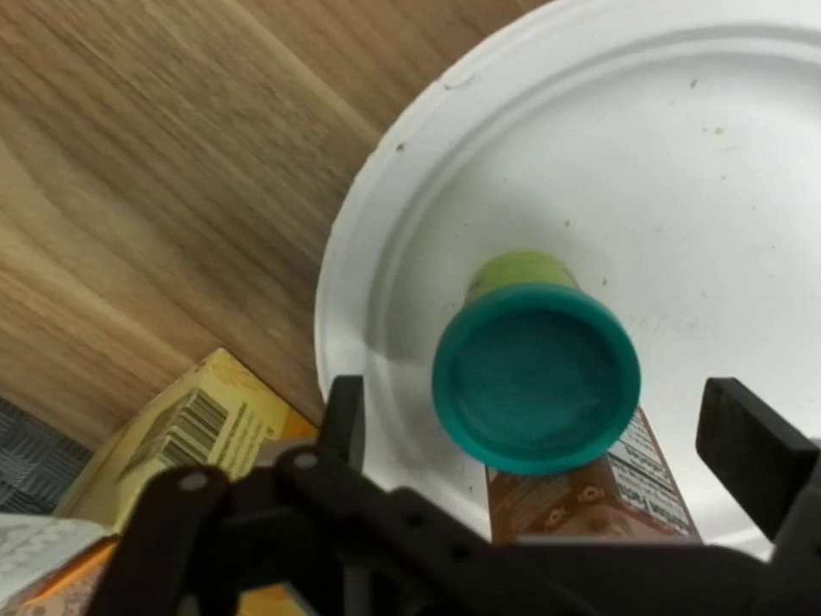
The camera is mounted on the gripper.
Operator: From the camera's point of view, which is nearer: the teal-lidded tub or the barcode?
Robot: teal-lidded tub
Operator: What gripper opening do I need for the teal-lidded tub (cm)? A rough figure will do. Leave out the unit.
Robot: 5
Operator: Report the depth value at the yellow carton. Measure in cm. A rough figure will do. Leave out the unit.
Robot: 19
